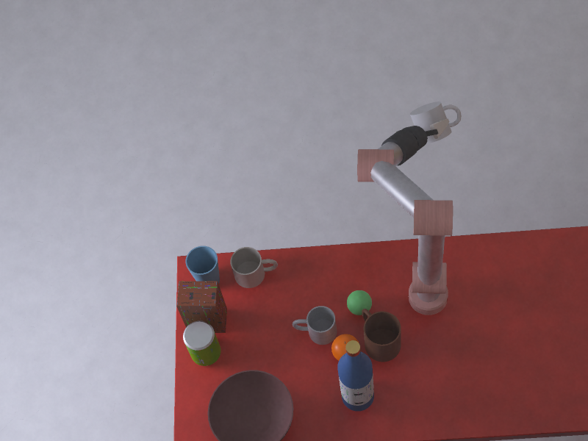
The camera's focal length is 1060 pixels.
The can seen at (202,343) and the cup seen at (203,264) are 25 cm apart.
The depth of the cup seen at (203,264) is 263 cm.
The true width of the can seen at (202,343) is 7 cm.
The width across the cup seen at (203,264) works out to 8 cm.
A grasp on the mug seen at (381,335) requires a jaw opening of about 9 cm.
